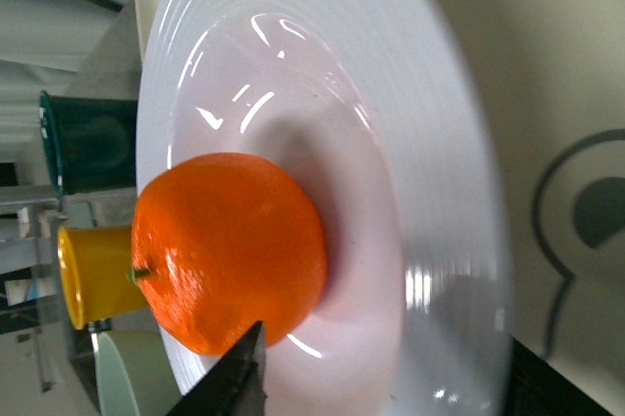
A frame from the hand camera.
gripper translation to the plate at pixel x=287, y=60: left 0.8 inches, up 1.7 inches, forward 3.3 inches
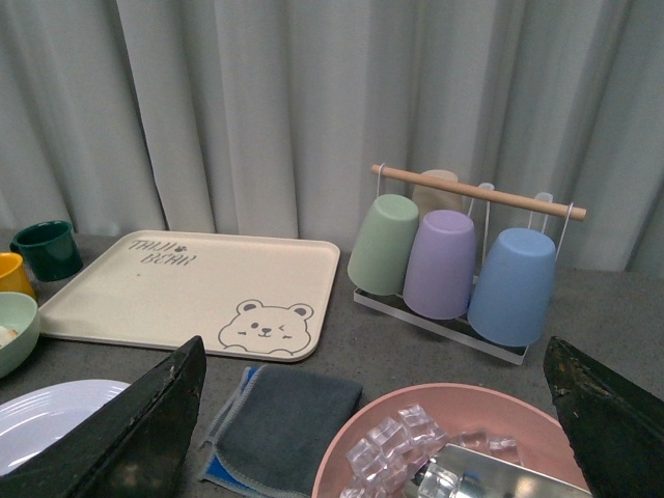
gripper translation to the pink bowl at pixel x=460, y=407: right 3.7 inches, down 7.8 inches, forward 5.8 inches
